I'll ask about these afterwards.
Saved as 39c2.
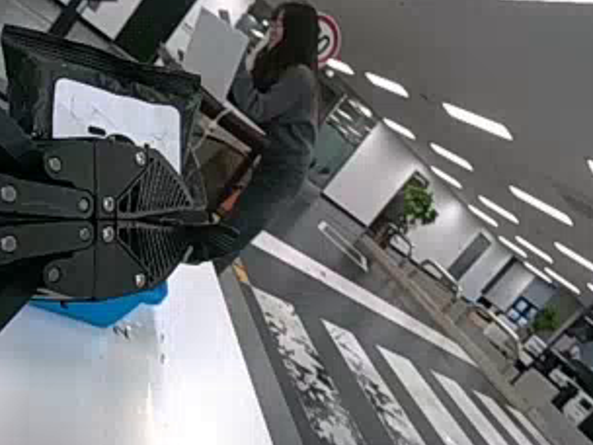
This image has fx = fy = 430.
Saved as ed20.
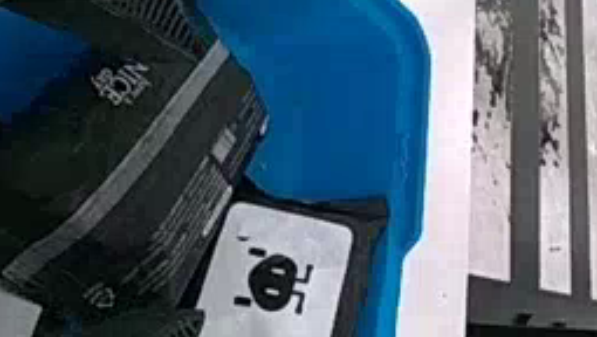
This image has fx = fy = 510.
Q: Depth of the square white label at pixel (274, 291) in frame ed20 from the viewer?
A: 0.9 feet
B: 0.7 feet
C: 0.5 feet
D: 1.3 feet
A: B: 0.7 feet
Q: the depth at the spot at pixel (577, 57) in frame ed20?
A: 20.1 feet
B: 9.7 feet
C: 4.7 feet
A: B: 9.7 feet
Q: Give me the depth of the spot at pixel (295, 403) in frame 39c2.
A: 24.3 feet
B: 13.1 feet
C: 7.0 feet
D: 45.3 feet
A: C: 7.0 feet
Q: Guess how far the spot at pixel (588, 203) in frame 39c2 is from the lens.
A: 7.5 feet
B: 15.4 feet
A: B: 15.4 feet
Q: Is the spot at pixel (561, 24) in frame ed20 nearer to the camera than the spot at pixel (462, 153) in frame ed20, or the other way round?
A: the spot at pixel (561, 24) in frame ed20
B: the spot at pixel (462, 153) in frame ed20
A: B: the spot at pixel (462, 153) in frame ed20
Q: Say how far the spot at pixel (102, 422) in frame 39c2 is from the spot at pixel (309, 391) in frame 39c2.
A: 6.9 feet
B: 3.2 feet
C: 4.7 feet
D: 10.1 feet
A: A: 6.9 feet
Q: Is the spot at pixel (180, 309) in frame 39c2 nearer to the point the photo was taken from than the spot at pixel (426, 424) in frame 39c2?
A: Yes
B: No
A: A: Yes
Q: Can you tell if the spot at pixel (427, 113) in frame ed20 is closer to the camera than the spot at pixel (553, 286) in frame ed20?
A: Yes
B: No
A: A: Yes
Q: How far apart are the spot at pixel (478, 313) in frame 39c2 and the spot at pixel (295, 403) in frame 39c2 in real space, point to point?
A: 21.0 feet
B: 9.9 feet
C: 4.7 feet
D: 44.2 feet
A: A: 21.0 feet
